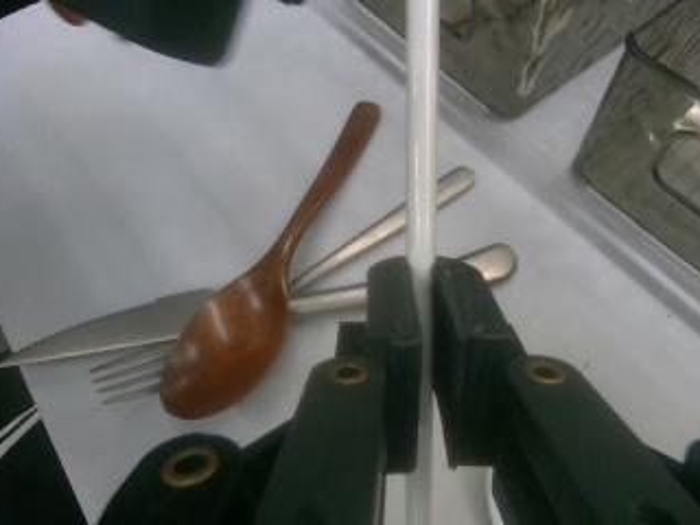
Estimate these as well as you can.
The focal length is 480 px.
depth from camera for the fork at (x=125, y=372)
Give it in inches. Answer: The fork at (x=125, y=372) sits 8 in from the camera.
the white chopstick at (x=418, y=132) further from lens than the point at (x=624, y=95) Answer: no
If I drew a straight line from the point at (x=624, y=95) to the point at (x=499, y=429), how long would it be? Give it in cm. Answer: Going straight from the point at (x=624, y=95) to the point at (x=499, y=429) covers 16 cm.
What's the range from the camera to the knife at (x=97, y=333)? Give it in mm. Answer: The camera is separated from the knife at (x=97, y=333) by 218 mm.
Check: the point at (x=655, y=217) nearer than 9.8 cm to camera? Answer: no
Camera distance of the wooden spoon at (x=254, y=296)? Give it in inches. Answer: The distance from the camera to the wooden spoon at (x=254, y=296) is 8 in.
